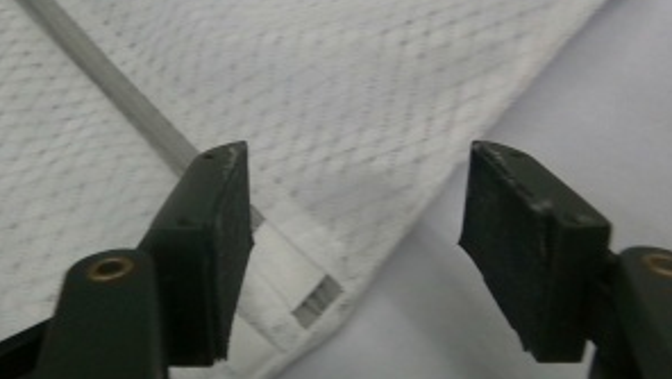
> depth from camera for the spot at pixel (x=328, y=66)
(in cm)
about 16.2cm
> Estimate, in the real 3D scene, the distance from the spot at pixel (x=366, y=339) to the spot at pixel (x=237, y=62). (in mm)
about 101mm
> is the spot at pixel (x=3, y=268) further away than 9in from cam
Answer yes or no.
no
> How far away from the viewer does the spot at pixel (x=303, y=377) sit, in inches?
about 5.0in
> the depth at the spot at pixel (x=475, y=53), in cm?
about 14.5cm
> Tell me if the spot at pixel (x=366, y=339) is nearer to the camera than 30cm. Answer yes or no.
yes
